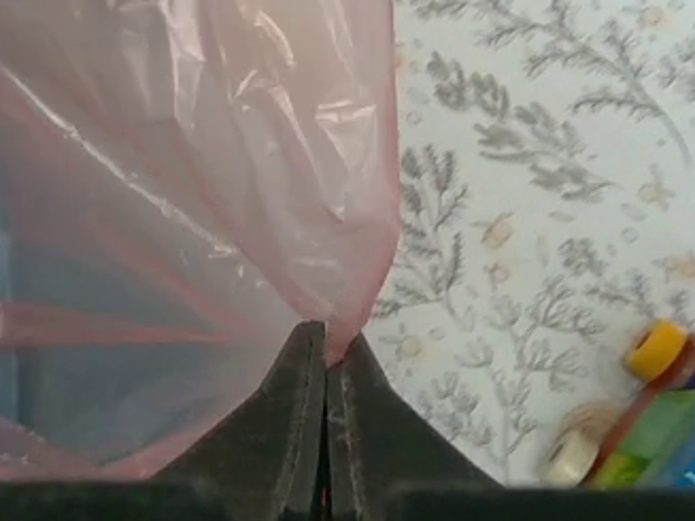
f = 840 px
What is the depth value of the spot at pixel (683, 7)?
approximately 0.410 m
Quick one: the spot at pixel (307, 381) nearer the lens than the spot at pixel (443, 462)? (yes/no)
no
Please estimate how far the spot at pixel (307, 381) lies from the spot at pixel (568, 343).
approximately 0.300 m
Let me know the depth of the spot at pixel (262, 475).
approximately 0.082 m
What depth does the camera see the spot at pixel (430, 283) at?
approximately 0.398 m
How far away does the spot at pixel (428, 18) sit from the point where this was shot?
approximately 0.415 m
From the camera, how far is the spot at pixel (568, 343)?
approximately 0.392 m
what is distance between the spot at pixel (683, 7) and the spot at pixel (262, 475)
approximately 0.400 m
